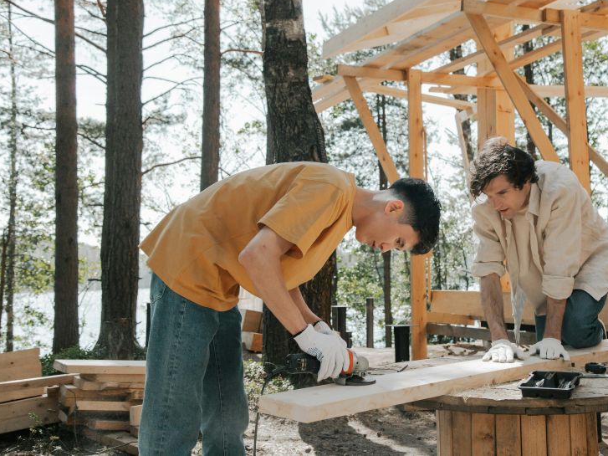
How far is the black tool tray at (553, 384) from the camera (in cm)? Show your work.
Edges: (519, 384), (578, 385)
Actual size ≈ 20.3 cm
Apparent size = √((578 - 519)² + (385 - 384)²) = 59 px
Focal length ≈ 670 px
Depth = focal length · actual size / apparent size = 670 · 20.3 / 59 = 230.5 cm
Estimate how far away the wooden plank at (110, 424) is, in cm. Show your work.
Edges: (86, 424), (129, 426)
Actual size ≈ 30.1 cm
Apparent size = √((129 - 86)² + (426 - 424)²) = 43 px
Depth = focal length · actual size / apparent size = 670 · 30.1 / 43 = 469.0 cm
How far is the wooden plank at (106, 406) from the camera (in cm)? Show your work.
Edges: (75, 405), (130, 406)
Actual size ≈ 38.3 cm
Apparent size = √((130 - 75)² + (406 - 405)²) = 55 px
Depth = focal length · actual size / apparent size = 670 · 38.3 / 55 = 466.6 cm
